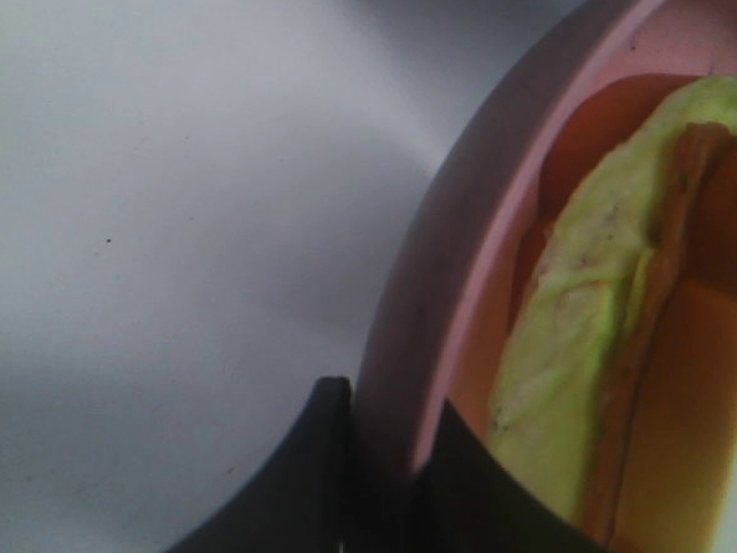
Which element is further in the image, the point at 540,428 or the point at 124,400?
the point at 124,400

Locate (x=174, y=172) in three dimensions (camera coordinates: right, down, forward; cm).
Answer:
(-7.3, -3.9, 23.4)

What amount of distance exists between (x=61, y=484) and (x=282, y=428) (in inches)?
3.78

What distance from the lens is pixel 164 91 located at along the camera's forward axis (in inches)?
8.82

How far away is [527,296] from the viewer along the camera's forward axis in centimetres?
12.0

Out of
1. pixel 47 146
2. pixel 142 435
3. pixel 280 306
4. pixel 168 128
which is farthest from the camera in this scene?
pixel 280 306

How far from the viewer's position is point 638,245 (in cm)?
12.1

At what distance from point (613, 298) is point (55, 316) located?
187mm

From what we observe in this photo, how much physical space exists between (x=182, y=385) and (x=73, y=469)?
0.158 feet

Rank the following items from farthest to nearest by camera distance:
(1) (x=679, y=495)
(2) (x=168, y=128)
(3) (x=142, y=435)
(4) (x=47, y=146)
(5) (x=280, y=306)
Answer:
(5) (x=280, y=306)
(3) (x=142, y=435)
(2) (x=168, y=128)
(4) (x=47, y=146)
(1) (x=679, y=495)

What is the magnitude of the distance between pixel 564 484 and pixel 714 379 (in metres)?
0.035

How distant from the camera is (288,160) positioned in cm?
26.3

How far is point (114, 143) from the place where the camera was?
0.218 m

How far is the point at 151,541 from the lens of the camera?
26.8 cm

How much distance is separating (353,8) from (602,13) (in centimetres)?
18.9

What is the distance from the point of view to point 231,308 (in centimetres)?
26.4

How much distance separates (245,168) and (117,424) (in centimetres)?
11.2

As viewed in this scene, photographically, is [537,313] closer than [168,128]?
Yes

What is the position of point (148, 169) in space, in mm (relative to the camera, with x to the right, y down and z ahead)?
(-81, -39, 228)

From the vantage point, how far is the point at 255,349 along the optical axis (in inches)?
10.89

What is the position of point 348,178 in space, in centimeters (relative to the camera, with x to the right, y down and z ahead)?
(-0.9, -4.5, 28.4)

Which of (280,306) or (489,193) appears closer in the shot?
(489,193)

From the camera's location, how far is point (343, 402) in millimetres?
104
